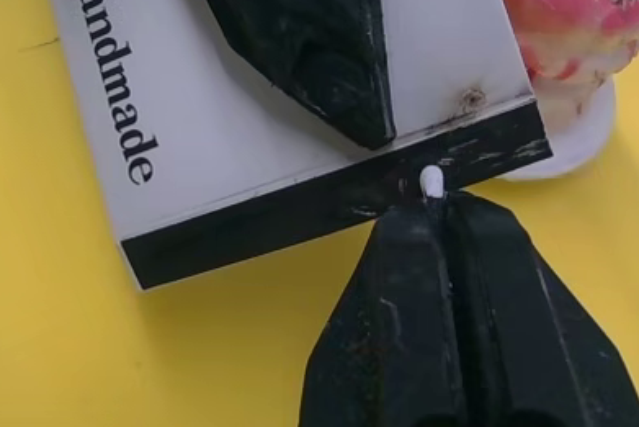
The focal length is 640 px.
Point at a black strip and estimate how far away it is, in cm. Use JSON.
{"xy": [505, 143], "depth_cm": 11.1}
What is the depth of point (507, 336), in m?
0.067
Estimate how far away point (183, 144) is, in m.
0.126
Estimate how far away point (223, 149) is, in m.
0.124
